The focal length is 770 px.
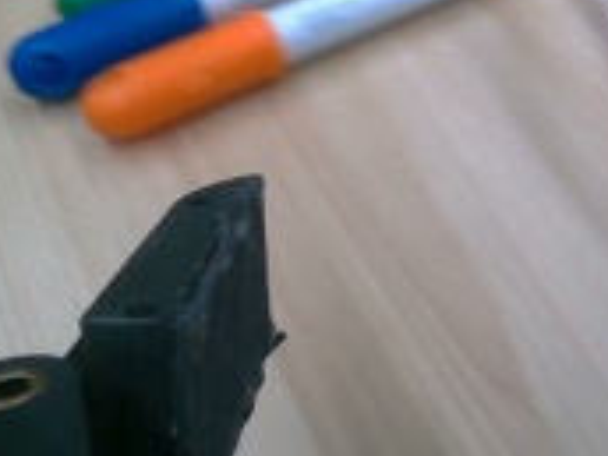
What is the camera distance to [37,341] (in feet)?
0.541

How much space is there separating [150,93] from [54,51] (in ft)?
0.085

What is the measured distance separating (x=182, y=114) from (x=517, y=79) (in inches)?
3.29

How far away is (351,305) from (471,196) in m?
0.038

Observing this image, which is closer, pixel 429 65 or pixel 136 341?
pixel 136 341

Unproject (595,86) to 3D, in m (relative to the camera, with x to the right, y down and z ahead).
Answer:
(0.075, -0.036, 0.187)

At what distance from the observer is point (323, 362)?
0.515 feet

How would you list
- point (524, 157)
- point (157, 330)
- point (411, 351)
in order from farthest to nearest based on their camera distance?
point (524, 157), point (411, 351), point (157, 330)

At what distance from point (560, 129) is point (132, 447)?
5.52 inches

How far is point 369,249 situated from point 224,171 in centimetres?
3.9

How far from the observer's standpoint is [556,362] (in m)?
0.152

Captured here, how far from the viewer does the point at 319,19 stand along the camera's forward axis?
18.6cm

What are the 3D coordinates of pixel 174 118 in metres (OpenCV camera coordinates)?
(-0.029, -0.026, 0.183)

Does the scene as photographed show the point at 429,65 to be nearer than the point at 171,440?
No

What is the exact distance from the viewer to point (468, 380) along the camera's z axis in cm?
15.2

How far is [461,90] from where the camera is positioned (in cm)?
18.9

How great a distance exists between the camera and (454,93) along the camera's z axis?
18.9 centimetres

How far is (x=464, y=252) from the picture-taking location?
6.56 inches

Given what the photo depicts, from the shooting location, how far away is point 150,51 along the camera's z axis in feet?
0.628

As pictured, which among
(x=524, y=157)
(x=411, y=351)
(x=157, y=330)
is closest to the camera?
(x=157, y=330)

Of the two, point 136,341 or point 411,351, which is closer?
point 136,341

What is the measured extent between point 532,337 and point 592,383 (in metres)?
0.015

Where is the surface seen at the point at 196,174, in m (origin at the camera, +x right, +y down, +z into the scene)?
(-0.024, -0.013, 0.183)
